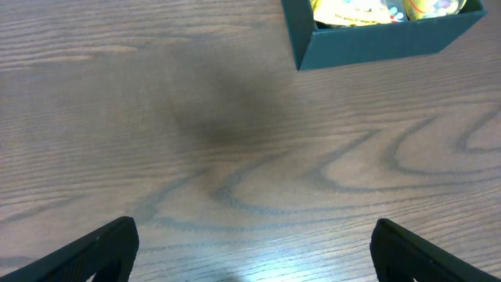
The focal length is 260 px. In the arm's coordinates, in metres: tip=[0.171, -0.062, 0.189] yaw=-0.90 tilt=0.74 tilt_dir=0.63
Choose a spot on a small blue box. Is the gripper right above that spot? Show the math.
Small blue box: at (329, 47)
Where the gripper would land: (245, 220)
Error right in the picture ≈ 0.094 m
Error up in the picture ≈ 0.192 m
Picture right, in the arm's axes = (cos(yaw), sin(yaw)) = (cos(-0.90), sin(-0.90)) = (0.622, -0.783)
Picture up, in the arm's axes = (-sin(yaw), cos(yaw)) = (0.783, 0.622)
Move = error right × picture right + error up × picture up = 0.094 × (0.622, -0.783) + 0.192 × (0.783, 0.622) = (0.209, 0.046) m
New position = tip + move = (0.171, -0.062) + (0.209, 0.046) = (0.380, -0.016) m
Length of the move = √(0.209² + 0.046²) = 0.214 m
Lined up (within 0.02 m)? 0.214 ≥ 0.02, so no
